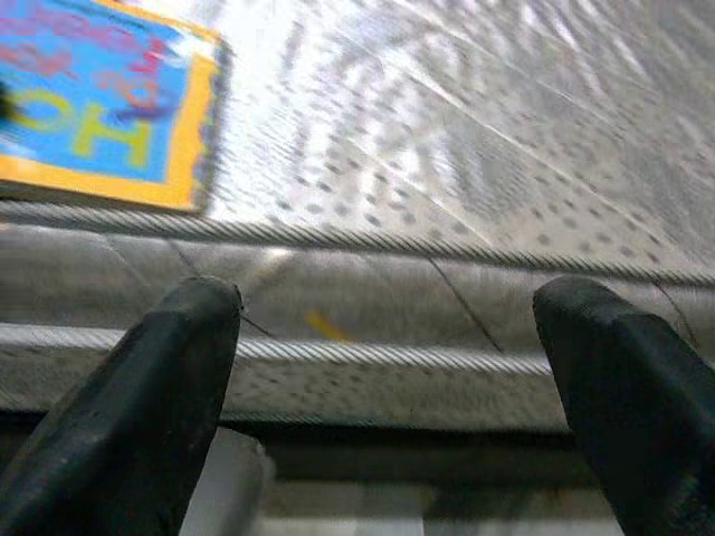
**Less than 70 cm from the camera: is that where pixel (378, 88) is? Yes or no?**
Yes

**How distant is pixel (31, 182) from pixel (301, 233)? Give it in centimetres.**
13.0 cm

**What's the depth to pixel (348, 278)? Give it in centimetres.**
25.2 cm

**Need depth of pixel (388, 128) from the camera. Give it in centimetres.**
32.2 cm

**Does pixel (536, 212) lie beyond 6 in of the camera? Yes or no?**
Yes

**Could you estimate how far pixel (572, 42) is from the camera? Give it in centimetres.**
46.4 cm

